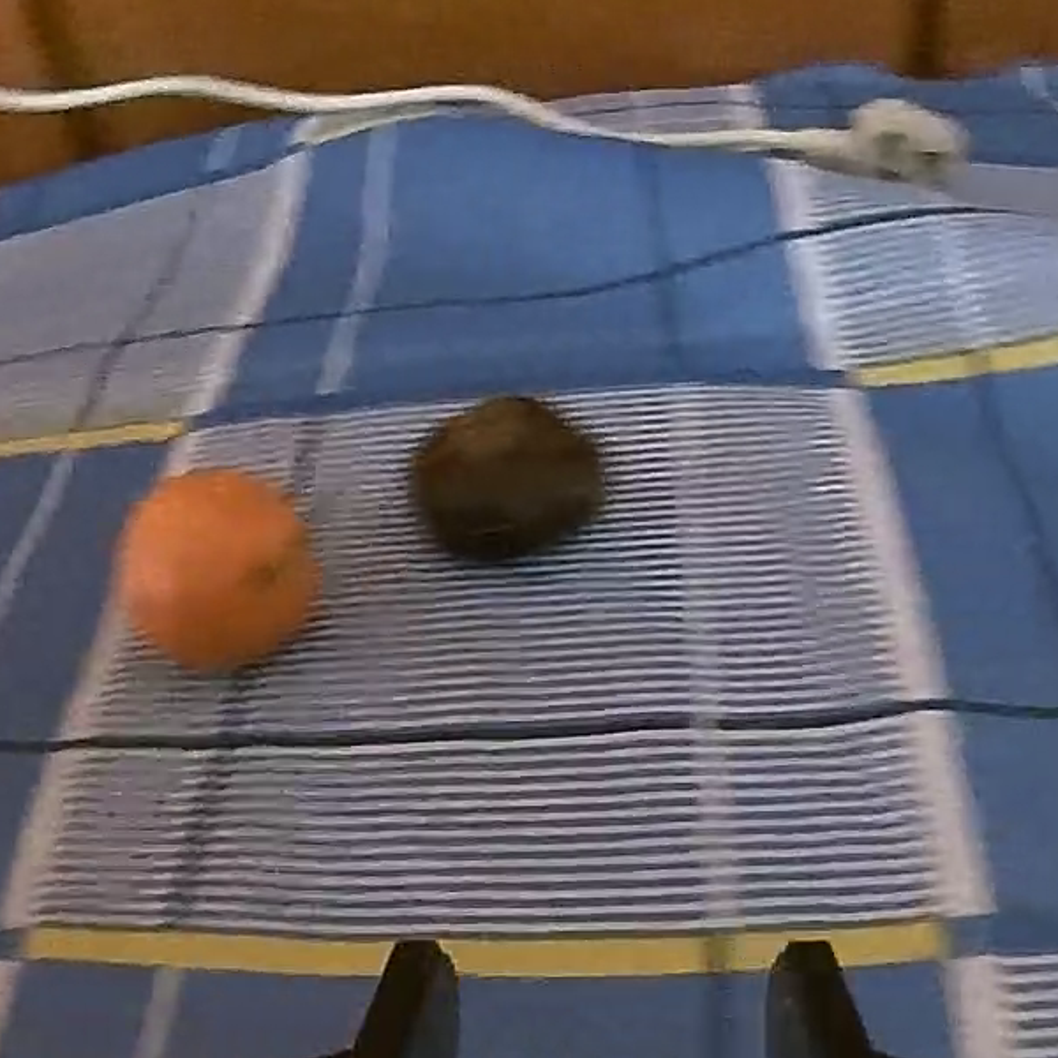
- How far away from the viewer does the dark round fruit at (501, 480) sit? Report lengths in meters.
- 0.219 meters
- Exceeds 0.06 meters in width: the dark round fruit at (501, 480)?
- no
